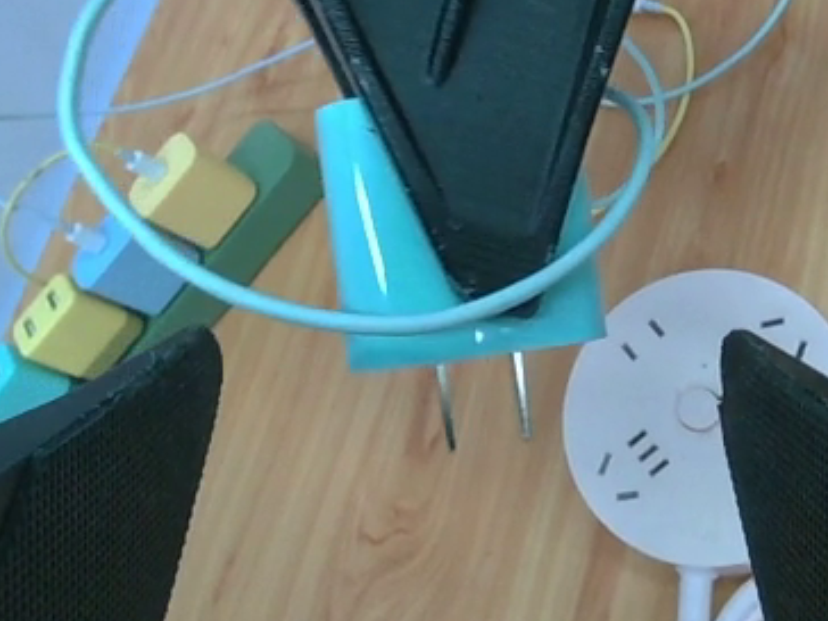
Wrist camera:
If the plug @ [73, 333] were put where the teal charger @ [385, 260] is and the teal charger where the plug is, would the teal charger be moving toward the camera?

no

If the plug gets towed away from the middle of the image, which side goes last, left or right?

right

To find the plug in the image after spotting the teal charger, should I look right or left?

left

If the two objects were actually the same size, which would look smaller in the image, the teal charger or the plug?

the plug

